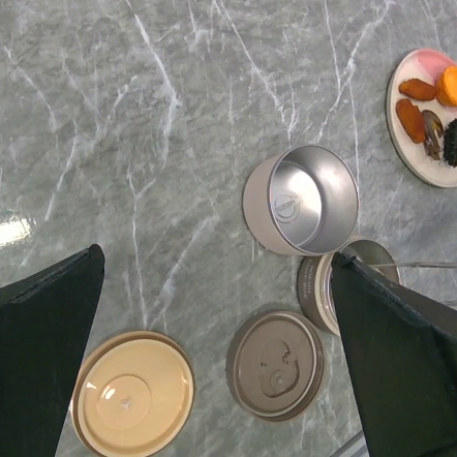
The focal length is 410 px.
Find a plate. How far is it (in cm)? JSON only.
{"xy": [425, 64], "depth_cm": 60.1}
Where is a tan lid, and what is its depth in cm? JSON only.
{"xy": [131, 402], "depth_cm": 36.6}
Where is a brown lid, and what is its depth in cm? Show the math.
Position in the image: (276, 351)
Edges: (276, 311), (276, 421)
Span in the image = 421 − 311 = 110 px
Actual span ≈ 11.6 cm
Distance = focal length × actual span / span in the image = 410 × 11.6 / 110 = 43.2 cm
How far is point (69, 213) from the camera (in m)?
0.370
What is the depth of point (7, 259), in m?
0.344
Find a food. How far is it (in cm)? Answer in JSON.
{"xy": [416, 89], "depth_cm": 56.8}
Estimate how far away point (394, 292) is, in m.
0.102
